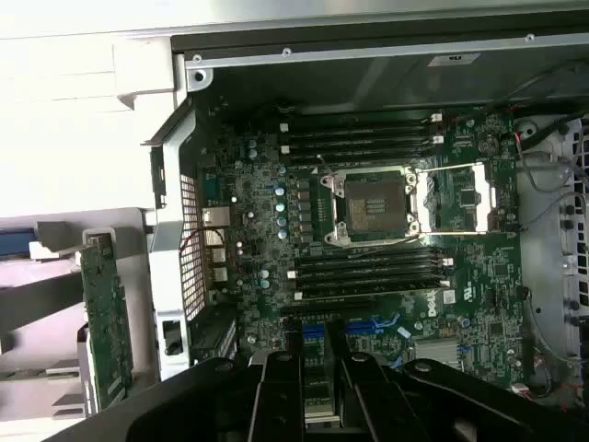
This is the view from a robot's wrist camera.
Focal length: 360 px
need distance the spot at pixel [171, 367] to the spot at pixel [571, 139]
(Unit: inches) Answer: 16.6 in
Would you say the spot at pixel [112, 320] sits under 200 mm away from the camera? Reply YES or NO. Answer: NO
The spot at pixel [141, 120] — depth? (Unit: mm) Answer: 204 mm
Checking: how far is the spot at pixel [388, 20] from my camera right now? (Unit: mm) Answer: 200 mm
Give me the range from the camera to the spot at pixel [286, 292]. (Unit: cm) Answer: 35.3 cm
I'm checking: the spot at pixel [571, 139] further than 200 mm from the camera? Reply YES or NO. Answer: YES
